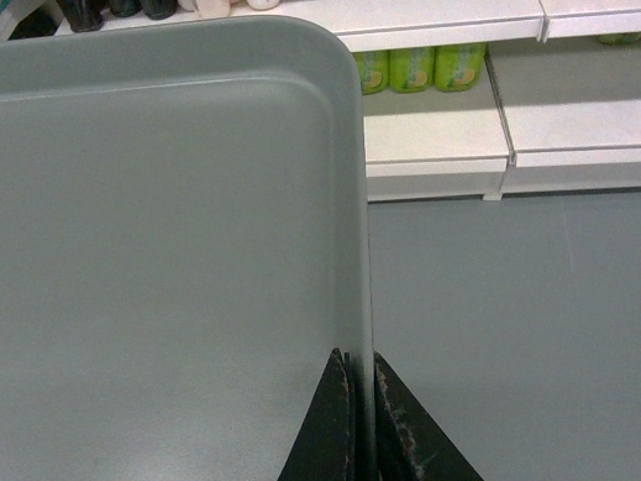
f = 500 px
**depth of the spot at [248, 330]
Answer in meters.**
0.111

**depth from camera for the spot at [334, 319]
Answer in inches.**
4.5

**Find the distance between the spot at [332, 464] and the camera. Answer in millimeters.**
68

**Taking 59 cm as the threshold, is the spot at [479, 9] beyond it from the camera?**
yes

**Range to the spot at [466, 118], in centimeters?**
106.3

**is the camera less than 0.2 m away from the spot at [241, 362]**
yes

